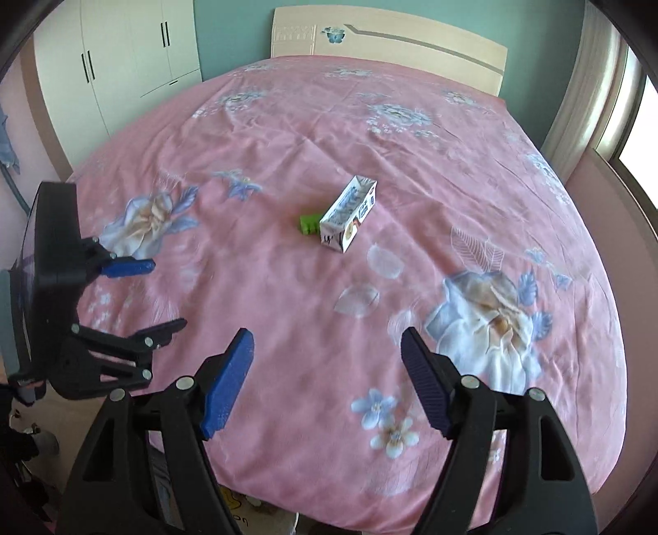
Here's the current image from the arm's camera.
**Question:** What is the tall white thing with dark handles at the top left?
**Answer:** a wardrobe

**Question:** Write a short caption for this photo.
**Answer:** Robot gripper facing a neatly made bed

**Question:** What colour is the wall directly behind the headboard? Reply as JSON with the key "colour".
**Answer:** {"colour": "teal"}

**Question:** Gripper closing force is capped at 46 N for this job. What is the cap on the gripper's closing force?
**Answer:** 46 N

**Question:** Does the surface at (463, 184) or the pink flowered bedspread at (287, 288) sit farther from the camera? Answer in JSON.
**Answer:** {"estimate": "surface at (463, 184)"}

